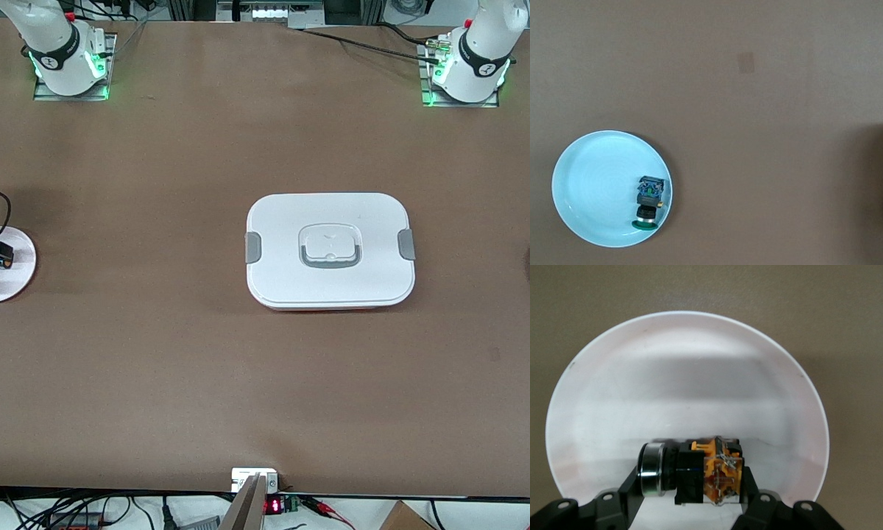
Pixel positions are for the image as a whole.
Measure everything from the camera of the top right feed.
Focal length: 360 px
Operator: So how far away from us is point (591,195) in this picture in meters? Format: JSON
Robot: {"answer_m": 0.578}
Operator: So how far away from us is the light blue plate at (595,189) in this picture in meters? Format: JSON
Robot: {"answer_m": 0.576}
Operator: So how far away from us is point (768,217) in this picture in meters? Format: JSON
Robot: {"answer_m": 0.565}
